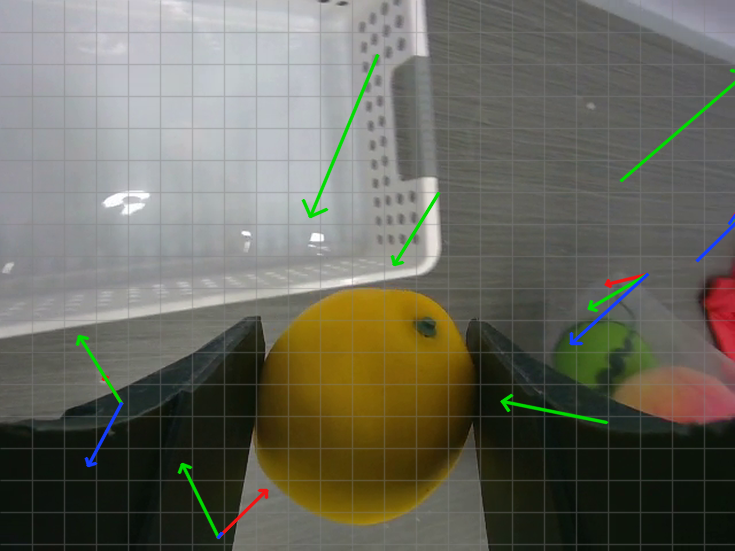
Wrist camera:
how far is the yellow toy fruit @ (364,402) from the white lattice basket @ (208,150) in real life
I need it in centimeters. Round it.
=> 26 centimeters.
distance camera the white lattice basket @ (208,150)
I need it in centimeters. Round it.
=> 32 centimeters.
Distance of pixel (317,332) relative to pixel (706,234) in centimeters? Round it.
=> 69 centimeters.
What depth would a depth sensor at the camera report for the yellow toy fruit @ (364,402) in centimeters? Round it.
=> 11 centimeters.
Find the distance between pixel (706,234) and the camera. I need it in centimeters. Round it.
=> 61 centimeters.
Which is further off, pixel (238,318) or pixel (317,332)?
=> Pixel (238,318).
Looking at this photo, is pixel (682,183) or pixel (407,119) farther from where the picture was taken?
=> Pixel (682,183).
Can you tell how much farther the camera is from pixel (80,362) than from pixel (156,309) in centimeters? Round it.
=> 6 centimeters.
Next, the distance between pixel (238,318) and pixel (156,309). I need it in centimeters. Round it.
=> 10 centimeters.
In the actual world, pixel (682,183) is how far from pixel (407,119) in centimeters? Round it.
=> 47 centimeters.
